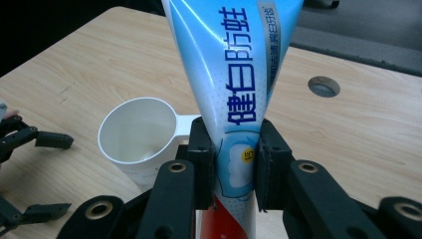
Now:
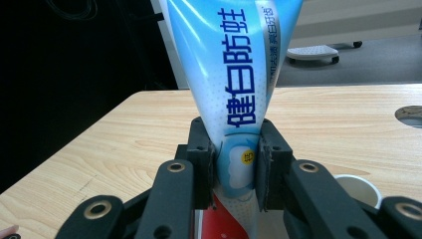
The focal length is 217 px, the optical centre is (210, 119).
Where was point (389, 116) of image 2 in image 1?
[305, 80]
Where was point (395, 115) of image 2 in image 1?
[310, 80]
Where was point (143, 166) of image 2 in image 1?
[114, 83]
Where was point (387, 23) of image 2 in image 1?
out of view
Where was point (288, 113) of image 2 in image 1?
hidden
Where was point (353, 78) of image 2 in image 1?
[342, 29]
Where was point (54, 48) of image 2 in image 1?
out of view
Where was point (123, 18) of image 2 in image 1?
out of view
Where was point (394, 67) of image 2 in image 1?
[384, 26]
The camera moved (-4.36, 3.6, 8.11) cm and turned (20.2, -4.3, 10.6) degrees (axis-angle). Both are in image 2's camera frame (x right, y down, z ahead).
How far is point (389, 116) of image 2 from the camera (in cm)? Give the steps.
Match in image 1: (305, 80)
Lens distortion: small
Without the rotation = (305, 80) rotated by (-20.2, 4.3, -10.6) degrees = (322, 138)
Disparity in x = 322 - 389 = -67 px
Pixels from centre = 322 - 210 = 112 px
Depth = (focal length * move right - pixels from centre * move ahead) / disparity = (217 * (-4.36) - 112 * 8.11) / (-67) = (-946.12 - 908.32) / (-67) = -1854.44 / (-67) = 27.7 cm
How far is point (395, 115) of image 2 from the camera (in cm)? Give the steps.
Match in image 1: (310, 80)
Lens distortion: small
Without the rotation = (310, 80) rotated by (-20.2, 4.3, -10.6) degrees = (327, 137)
Disparity in x = 327 - 395 = -68 px
Pixels from centre = 327 - 210 = 117 px
Depth = (focal length * move right - pixels from centre * move ahead) / disparity = (217 * (-4.36) - 117 * 8.11) / (-68) = (-946.12 - 948.87) / (-68) = -1894.99 / (-68) = 27.9 cm
